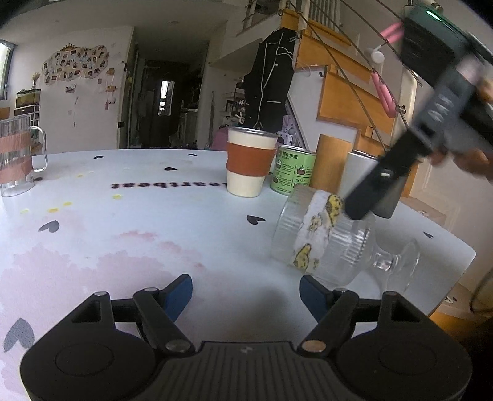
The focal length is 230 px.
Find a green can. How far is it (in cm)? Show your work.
Position in the image: (293, 173)
Edge pixels: (287, 195), (298, 147)
Span in the image = √((298 - 287)² + (195 - 147)²) = 49 px
Real span ≈ 8.2 cm
Depth = focal length · real span / span in the image = 230 · 8.2 / 49 = 38.5 cm
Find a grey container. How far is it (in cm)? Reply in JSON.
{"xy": [357, 170], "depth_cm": 30.5}
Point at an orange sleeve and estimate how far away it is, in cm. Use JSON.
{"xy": [250, 160], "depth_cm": 30.2}
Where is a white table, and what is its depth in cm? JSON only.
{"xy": [185, 234], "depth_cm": 21.6}
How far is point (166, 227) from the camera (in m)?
0.223
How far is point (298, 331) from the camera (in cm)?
13.3
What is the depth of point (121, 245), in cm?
18.0
